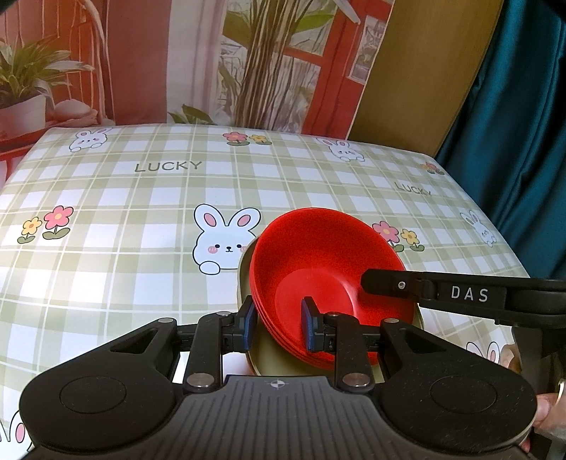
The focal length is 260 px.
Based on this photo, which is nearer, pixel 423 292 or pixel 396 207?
pixel 423 292

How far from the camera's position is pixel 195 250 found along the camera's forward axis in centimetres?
24.9

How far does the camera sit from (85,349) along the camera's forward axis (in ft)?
0.51

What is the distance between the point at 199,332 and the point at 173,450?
51 millimetres

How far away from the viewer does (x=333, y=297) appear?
0.629ft

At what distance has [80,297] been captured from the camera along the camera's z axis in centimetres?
18.2

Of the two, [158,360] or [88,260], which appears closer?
[158,360]

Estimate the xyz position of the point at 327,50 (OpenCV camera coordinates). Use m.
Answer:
(0.093, -0.352, 0.400)

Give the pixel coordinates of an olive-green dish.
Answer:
(272,361)

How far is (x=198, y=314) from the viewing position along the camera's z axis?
0.20m

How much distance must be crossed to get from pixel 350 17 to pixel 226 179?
1.261ft

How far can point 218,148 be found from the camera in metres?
0.38

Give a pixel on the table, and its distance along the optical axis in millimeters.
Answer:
[142,248], 235 millimeters

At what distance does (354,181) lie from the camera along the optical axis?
0.40 meters

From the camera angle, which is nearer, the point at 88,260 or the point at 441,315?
the point at 88,260

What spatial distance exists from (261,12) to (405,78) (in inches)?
14.17

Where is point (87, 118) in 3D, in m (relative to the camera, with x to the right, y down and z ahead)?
(-0.385, -0.240, 0.389)

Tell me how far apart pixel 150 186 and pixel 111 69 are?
0.28 metres

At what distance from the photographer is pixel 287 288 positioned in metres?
0.18
